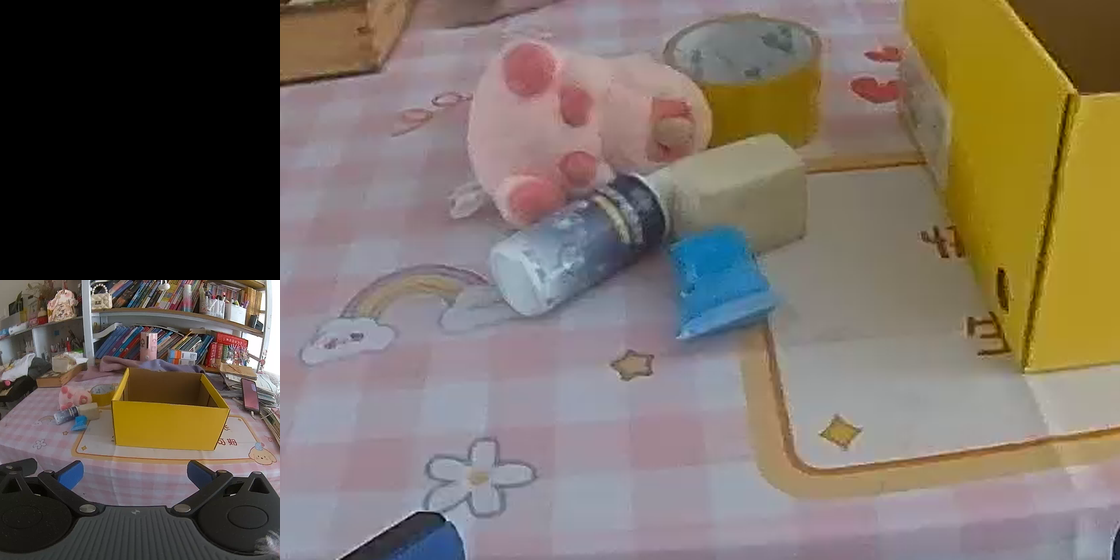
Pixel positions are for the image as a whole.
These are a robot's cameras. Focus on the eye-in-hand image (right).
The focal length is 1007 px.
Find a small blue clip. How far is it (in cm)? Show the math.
Location: (719, 282)
Edge pixels: (673, 291), (764, 272)
Span in the image = √((764 - 673)² + (291 - 272)²) = 93 px
Physical span ≈ 3.7 cm
Distance = focal length · physical span / span in the image = 1007 · 3.7 / 93 = 40.1 cm
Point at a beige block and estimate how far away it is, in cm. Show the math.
Location: (755, 188)
Edge pixels: (666, 225), (809, 178)
Span in the image = √((809 - 666)² + (225 - 178)²) = 151 px
Physical span ≈ 6.3 cm
Distance = focal length · physical span / span in the image = 1007 · 6.3 / 151 = 42.0 cm
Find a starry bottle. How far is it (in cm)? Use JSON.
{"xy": [589, 242], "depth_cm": 39.5}
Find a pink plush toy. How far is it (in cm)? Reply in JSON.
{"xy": [574, 123], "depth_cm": 41.5}
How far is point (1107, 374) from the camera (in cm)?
36.8
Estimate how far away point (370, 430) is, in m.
0.34
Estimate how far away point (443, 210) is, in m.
0.46
